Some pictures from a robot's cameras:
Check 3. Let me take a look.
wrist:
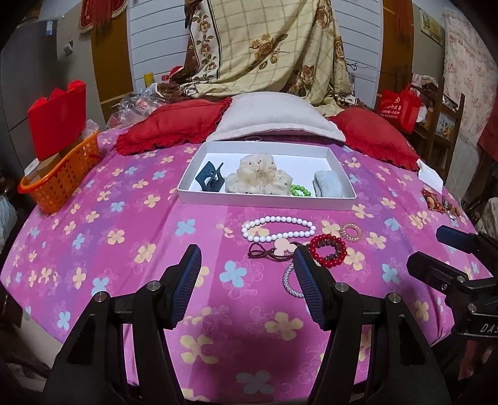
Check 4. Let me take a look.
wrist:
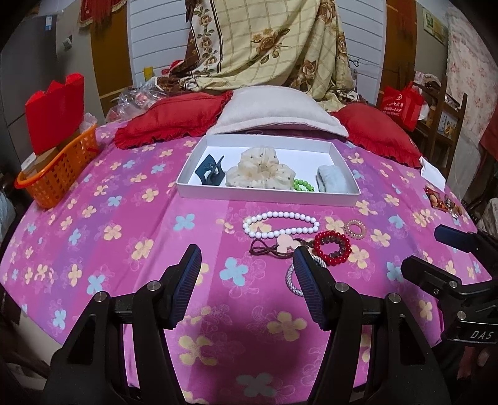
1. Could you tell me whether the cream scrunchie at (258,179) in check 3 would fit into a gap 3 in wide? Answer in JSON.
{"value": false}
